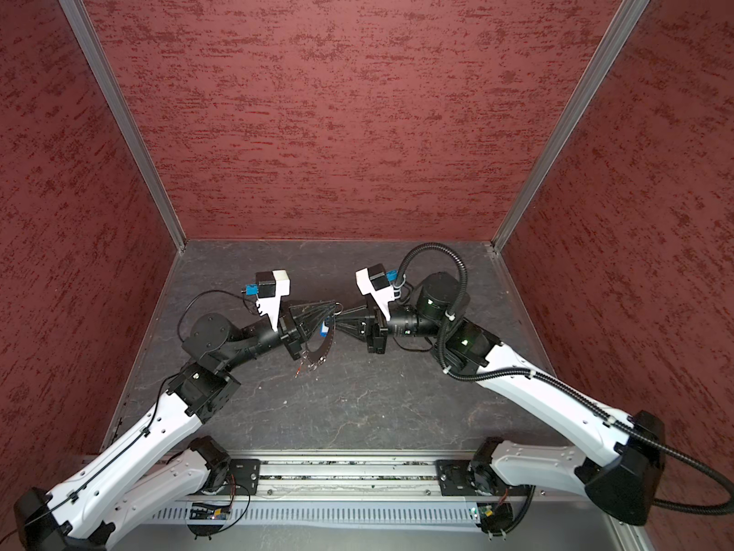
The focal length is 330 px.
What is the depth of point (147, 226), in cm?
105.5
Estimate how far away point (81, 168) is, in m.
0.765
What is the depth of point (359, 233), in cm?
124.4
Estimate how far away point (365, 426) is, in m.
0.833
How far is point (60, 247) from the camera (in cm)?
70.3
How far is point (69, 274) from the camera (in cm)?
72.9
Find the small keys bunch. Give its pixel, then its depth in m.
(337, 356), 0.952 m
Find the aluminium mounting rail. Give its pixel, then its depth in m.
(305, 476), 0.770 m
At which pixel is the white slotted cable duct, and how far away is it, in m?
(197, 515), 0.735 m
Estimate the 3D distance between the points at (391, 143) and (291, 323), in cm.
68.4
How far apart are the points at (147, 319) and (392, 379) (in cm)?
78.0
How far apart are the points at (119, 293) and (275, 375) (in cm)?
48.4
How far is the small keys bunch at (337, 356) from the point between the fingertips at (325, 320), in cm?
39.9
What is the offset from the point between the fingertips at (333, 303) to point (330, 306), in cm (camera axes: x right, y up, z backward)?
-0.4, -0.4, 0.3
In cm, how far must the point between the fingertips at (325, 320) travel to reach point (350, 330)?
4.8
